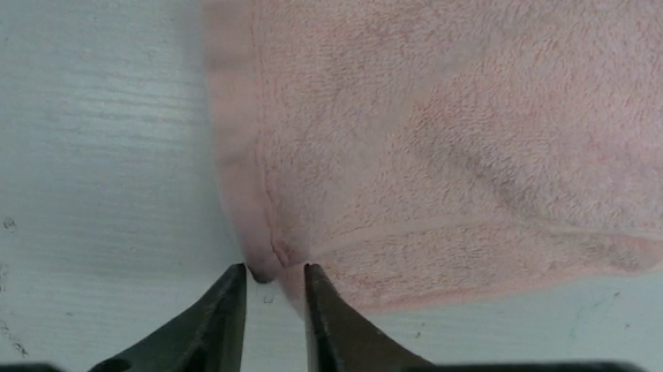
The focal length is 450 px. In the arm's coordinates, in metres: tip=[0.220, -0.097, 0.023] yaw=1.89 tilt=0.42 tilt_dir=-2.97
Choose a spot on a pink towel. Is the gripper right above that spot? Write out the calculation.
Pink towel: at (436, 85)
Where the gripper would land: (275, 251)
Offset right in the picture ≈ 0.051 m
Offset up in the picture ≈ 0.058 m
Picture right, in the arm's axes = (cos(yaw), sin(yaw)) = (cos(1.89), sin(1.89)) = (-0.314, 0.949)
Picture up, in the arm's axes = (-sin(yaw), cos(yaw)) = (-0.949, -0.314)
Move = offset right × picture right + offset up × picture up = 0.051 × (-0.314, 0.949) + 0.058 × (-0.949, -0.314) = (-0.071, 0.030) m
Target = tip + move = (0.220, -0.097) + (-0.071, 0.030) = (0.149, -0.067) m
Length of the move = √((-0.071)² + 0.030²) = 0.077 m
Lined up (within 0.02 m)? 0.077 ≥ 0.02, so no
